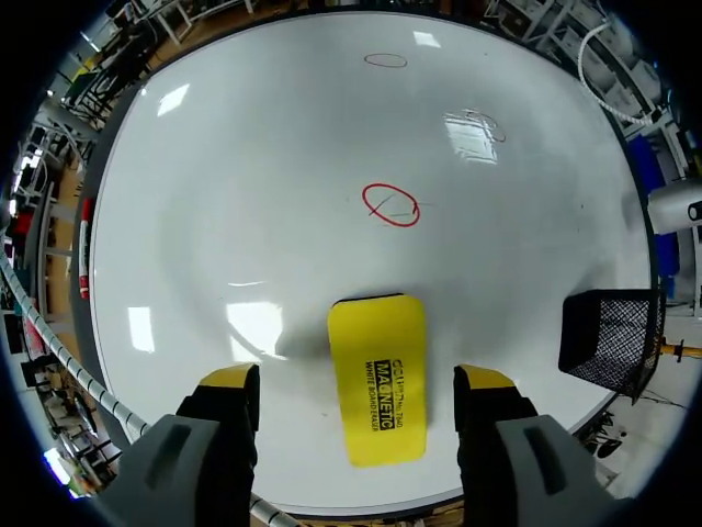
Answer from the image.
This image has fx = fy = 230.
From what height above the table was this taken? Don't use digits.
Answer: Fourteen centimetres
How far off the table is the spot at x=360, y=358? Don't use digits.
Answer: Three centimetres
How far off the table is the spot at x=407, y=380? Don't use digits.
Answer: Three centimetres
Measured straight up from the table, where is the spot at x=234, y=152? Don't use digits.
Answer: Zero centimetres
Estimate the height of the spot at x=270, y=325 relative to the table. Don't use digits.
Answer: Zero centimetres
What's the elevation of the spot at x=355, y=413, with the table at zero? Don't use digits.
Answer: Three centimetres
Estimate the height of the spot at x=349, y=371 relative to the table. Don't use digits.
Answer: Three centimetres
